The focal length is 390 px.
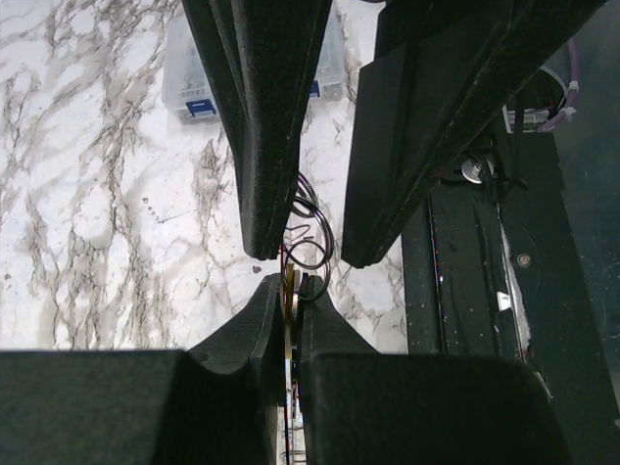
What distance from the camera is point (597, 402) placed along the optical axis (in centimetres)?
29.1

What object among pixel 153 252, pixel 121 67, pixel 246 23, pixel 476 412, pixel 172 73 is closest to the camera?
pixel 476 412

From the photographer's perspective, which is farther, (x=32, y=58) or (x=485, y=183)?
(x=32, y=58)

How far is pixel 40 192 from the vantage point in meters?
0.448

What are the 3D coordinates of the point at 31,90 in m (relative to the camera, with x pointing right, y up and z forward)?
(-0.376, 0.192, 0.518)

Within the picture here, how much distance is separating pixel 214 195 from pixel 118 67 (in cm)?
25.8

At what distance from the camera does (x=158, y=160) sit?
0.442 meters

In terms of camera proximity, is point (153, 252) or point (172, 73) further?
point (172, 73)

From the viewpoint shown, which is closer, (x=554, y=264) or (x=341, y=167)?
(x=554, y=264)

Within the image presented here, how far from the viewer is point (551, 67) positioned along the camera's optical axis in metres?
0.419

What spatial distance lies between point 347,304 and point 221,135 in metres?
0.242

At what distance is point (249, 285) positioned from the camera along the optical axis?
1.212ft

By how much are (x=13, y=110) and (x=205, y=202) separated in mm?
324

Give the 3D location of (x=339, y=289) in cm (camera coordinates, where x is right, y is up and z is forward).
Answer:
(2.7, -5.3, 35.6)

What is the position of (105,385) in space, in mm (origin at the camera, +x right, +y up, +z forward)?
(-17, -13, 31)

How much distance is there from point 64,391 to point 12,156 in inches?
22.72

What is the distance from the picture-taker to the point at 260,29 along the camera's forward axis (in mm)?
61

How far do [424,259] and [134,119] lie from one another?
37.9cm

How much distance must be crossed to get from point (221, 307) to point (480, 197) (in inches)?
10.66

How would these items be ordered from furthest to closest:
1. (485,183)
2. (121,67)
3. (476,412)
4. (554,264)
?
(121,67) > (485,183) > (554,264) > (476,412)

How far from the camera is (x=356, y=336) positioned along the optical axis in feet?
0.283

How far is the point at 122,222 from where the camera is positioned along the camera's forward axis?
41.6 cm

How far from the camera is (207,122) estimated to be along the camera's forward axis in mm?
453
